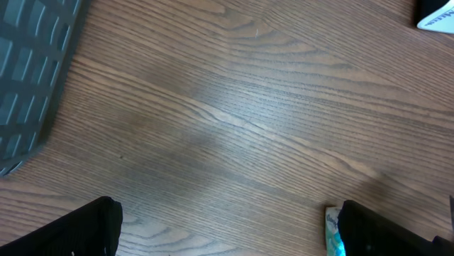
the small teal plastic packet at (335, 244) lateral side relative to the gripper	right
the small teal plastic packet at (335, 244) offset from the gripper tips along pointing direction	12.7 cm
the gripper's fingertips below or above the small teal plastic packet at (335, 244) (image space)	above
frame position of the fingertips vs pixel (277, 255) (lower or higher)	higher
